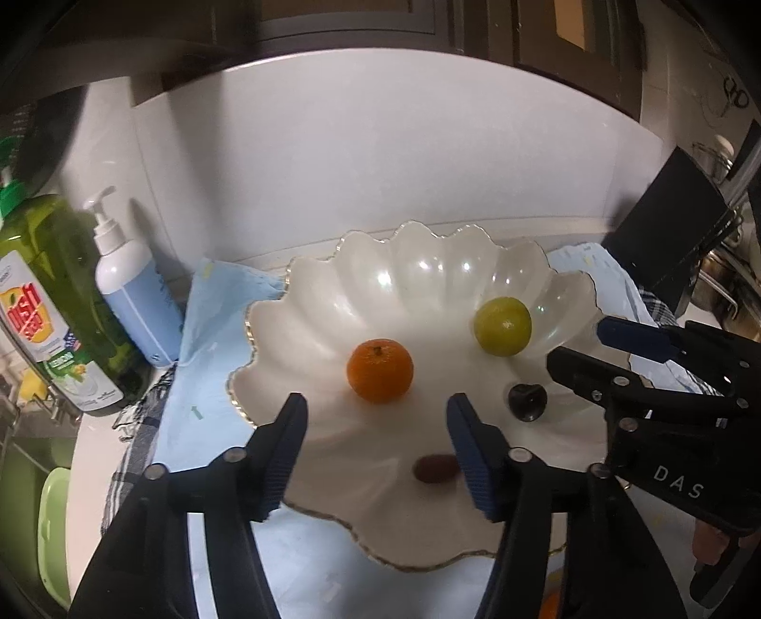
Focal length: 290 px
(1) the small orange fruit at (x=379, y=368), width
In inches, please. A rough figure will do.
Solution: 2
(2) For this image, determine the depth of the bowl. In inches, please. A rough figure will do.
Solution: 11
(3) What's the depth of the small orange fruit at (x=379, y=368) in this frame? In inches, please. A rough figure will do.
Solution: 7
